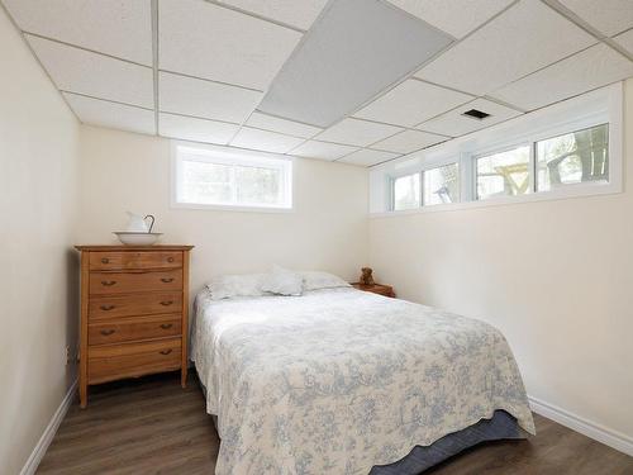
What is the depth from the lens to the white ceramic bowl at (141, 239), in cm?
259.2
